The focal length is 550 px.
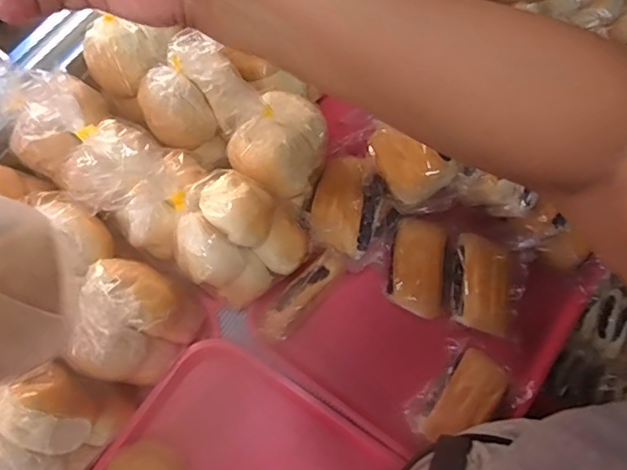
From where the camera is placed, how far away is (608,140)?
0.251 m

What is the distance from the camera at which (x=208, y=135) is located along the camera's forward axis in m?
0.586

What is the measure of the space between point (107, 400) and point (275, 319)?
6.88 inches

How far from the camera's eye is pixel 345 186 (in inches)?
23.76

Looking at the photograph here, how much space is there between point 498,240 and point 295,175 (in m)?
0.243

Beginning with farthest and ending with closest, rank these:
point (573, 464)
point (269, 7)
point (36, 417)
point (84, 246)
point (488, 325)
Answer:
1. point (488, 325)
2. point (84, 246)
3. point (36, 417)
4. point (573, 464)
5. point (269, 7)

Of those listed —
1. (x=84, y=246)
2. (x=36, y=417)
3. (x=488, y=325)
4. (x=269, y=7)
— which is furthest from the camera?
(x=488, y=325)

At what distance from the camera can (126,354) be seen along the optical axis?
1.576ft

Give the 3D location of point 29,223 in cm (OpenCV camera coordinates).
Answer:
(-13.7, -0.5, 26.4)

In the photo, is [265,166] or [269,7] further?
[265,166]

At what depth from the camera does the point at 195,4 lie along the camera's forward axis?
24.0cm

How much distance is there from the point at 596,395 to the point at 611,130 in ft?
2.147

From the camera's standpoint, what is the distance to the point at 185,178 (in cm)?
53.4

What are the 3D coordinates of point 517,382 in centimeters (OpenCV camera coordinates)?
(21.0, 15.2, 56.3)

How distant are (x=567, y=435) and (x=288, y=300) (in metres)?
0.300

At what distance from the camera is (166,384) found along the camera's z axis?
1.817ft

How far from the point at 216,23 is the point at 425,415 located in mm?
447

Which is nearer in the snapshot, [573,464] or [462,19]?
[462,19]

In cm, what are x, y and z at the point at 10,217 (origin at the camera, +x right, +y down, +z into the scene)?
(-14.0, -0.8, 25.2)

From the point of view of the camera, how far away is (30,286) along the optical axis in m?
0.260

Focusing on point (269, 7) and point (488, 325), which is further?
point (488, 325)

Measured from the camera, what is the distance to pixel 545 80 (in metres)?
0.250

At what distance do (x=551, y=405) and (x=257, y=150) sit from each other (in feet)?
1.753
